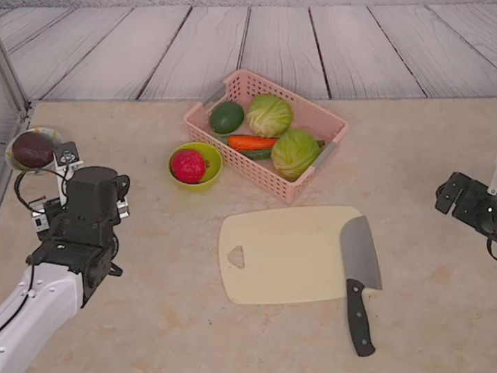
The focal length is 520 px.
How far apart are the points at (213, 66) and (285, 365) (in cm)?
65.0
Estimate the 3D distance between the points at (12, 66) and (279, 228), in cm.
70.3
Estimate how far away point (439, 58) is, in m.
1.18
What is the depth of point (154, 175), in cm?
109.9
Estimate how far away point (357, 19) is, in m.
1.09
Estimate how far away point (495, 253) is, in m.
0.98
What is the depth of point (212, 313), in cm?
91.1
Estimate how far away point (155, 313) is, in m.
0.91
